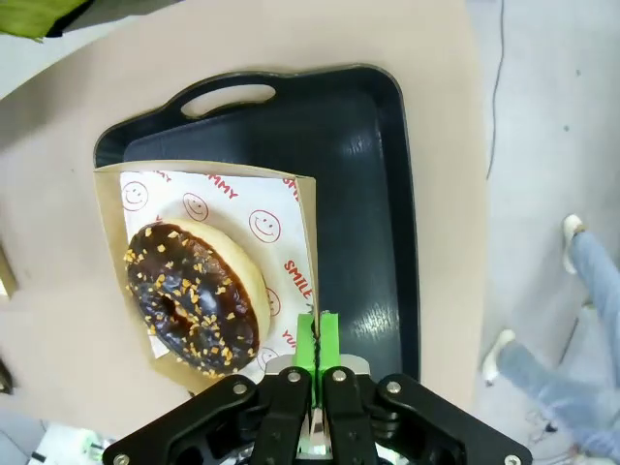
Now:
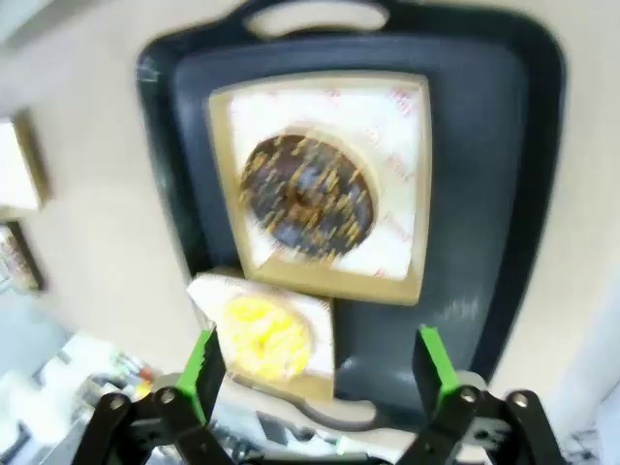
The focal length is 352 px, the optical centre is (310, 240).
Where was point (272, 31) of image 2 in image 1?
[201, 112]
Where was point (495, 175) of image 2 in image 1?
[374, 183]
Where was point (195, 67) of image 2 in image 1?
[138, 149]
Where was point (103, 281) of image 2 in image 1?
[70, 360]
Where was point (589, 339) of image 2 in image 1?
[525, 317]
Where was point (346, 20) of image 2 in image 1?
[249, 98]
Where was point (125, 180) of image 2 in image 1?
[84, 256]
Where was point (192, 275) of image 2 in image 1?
hidden
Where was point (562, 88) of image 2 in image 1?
[403, 110]
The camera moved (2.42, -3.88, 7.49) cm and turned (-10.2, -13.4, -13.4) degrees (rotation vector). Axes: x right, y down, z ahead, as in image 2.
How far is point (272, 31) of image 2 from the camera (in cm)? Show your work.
Match in image 1: (201, 112)
Lens distortion: too large to triangulate
Estimated depth ≈ 20.0 cm
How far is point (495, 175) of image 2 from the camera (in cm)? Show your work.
Match in image 1: (374, 183)
Lens distortion: too large to triangulate
Estimated depth ≈ 20.1 cm
